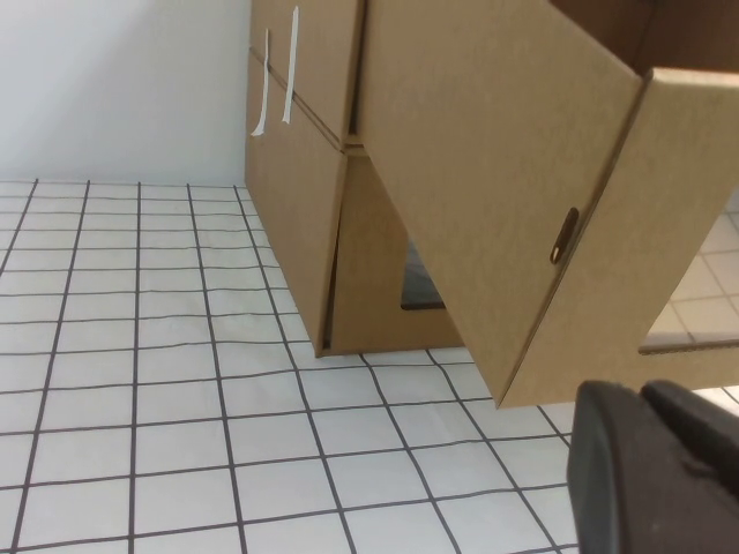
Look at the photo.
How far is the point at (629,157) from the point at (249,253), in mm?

It comes to 422mm.

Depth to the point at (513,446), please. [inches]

That's 15.5in.

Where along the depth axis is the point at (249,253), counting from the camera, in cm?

Approximately 57.5cm.

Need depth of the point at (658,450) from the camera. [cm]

Approximately 9.2cm.

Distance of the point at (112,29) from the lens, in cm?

About 60.2cm.

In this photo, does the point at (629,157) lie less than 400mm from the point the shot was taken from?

Yes

